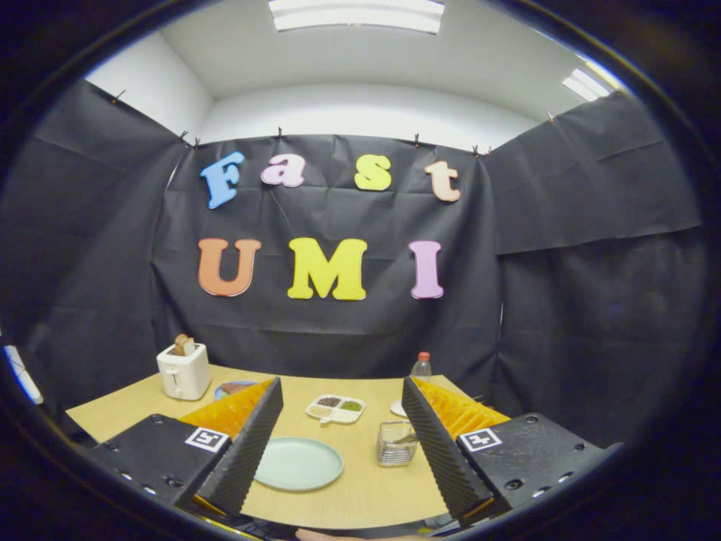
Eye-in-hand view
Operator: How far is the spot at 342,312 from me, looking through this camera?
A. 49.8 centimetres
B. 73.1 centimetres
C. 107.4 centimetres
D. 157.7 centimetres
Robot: C
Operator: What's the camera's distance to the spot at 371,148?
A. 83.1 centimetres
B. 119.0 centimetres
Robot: B
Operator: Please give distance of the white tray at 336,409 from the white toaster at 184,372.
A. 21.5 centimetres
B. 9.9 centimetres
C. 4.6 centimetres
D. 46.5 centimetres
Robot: D
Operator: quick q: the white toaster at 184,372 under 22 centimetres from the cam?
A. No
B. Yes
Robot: A
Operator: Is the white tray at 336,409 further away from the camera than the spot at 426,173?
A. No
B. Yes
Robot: A
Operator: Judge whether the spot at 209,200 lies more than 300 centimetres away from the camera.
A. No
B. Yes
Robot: A
